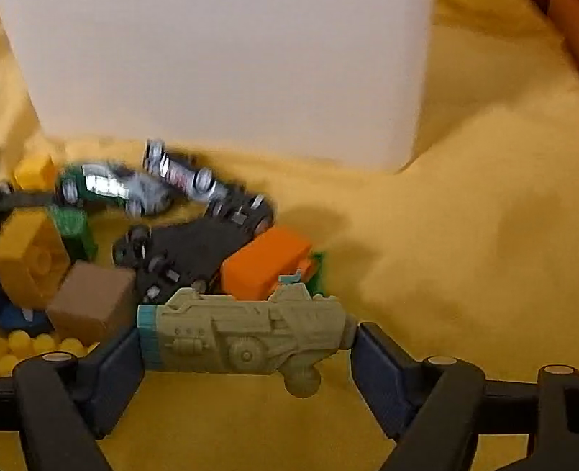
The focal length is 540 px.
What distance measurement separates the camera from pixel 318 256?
9.14 inches

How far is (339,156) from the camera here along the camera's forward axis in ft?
0.92

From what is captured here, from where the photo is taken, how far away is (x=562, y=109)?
31.1cm

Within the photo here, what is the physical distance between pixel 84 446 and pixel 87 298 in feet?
0.46

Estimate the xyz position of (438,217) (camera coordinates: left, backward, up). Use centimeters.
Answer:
(-7.2, -25.2, 0.8)

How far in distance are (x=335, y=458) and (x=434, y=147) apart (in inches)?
7.23

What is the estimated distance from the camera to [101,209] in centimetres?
26.3

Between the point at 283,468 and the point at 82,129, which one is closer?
the point at 283,468

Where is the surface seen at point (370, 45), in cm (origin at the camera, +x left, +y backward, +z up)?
(-3.7, -23.0, 8.5)

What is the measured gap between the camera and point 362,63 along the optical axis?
0.24 metres

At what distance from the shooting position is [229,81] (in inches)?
10.26

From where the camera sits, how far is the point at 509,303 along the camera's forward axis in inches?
8.45

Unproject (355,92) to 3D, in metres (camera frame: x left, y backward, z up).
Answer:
(-0.032, -0.250, 0.068)

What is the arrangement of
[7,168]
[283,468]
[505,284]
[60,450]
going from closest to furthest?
[60,450] → [283,468] → [505,284] → [7,168]

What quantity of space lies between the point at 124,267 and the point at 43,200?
0.225 feet

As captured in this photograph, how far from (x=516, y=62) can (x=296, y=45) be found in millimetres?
202

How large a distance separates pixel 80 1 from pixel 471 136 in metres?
0.23

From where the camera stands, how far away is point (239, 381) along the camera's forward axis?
7.75 inches

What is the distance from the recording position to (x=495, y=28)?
0.38m

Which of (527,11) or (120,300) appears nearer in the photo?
(120,300)

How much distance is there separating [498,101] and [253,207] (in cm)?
18.0

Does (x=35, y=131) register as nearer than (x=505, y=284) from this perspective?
No

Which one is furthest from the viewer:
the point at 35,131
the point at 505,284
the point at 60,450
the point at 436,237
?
the point at 35,131
